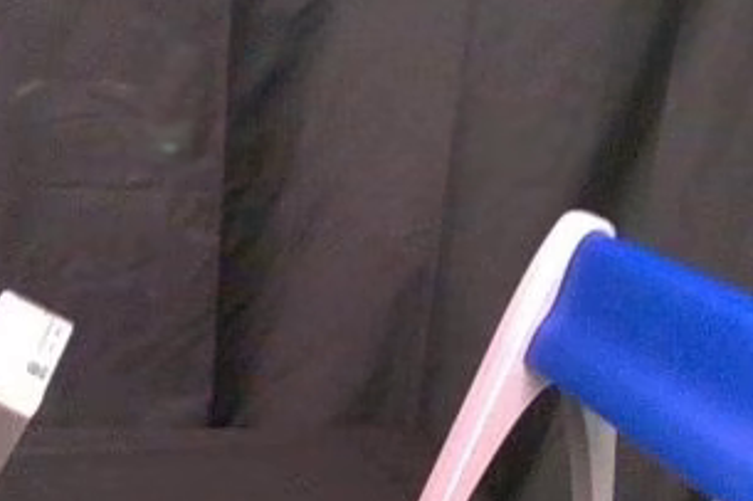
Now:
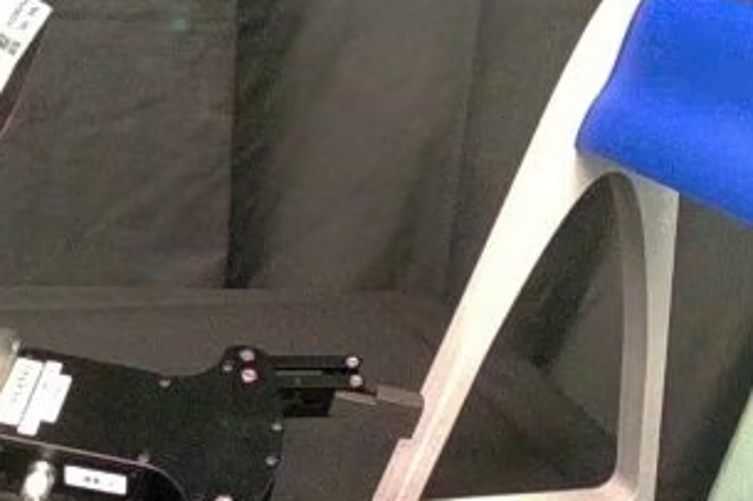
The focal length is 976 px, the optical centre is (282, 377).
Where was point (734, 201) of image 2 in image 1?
[654, 441]
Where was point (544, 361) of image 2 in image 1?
[506, 498]
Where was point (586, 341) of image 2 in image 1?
[550, 471]
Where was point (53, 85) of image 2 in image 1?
[52, 245]
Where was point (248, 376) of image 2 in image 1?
out of view
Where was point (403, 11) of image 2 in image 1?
[377, 178]
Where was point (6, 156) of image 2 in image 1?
hidden
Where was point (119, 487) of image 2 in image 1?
out of view
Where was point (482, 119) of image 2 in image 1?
[451, 273]
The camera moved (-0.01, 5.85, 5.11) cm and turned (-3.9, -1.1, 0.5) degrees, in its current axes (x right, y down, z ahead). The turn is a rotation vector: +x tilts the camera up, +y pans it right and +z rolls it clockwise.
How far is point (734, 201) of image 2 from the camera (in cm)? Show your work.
Match in image 1: (654, 441)
Lens distortion: small
Without the rotation = (654, 441) rotated by (3.9, 1.1, -0.5) degrees = (675, 371)
Shift in y = 371 - 201 = 170 px
Pixels from centre = 371 - 377 = -6 px
Depth = (focal length * move down - pixels from centre * move ahead) / shift = (976 * 5.85 - (-6) * 5.11) / 170 = (5709.6 - (-30.66)) / 170 = 5740.26 / 170 = 33.8 cm
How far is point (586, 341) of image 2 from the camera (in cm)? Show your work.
Match in image 1: (550, 471)
Lens distortion: small
Without the rotation = (550, 471) rotated by (3.9, 1.1, -0.5) degrees = (570, 402)
Shift in y = 402 - 341 = 61 px
Pixels from centre = 402 - 377 = 25 px
Depth = (focal length * move down - pixels from centre * move ahead) / shift = (976 * 5.85 - 25 * 5.11) / 61 = (5709.6 - 127.75) / 61 = 5581.85 / 61 = 91.5 cm
